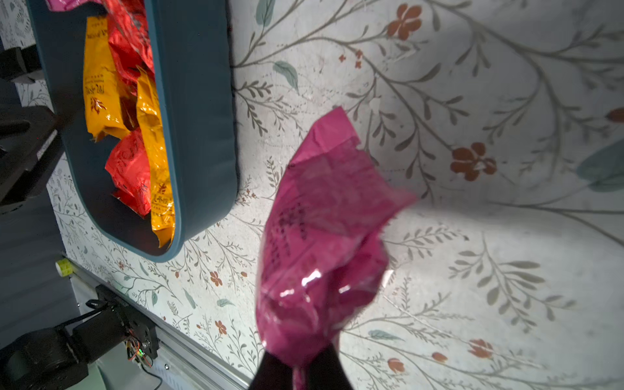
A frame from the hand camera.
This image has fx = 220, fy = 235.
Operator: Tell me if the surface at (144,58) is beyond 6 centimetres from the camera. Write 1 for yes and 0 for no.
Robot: 1
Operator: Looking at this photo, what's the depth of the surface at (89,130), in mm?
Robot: About 197 millimetres.
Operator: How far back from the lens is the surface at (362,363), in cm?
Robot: About 17.5 centimetres.
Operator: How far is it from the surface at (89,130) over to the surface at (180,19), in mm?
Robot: About 151 millimetres.
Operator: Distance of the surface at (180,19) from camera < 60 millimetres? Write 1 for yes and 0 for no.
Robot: 0
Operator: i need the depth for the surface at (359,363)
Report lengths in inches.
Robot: About 7.0 inches.
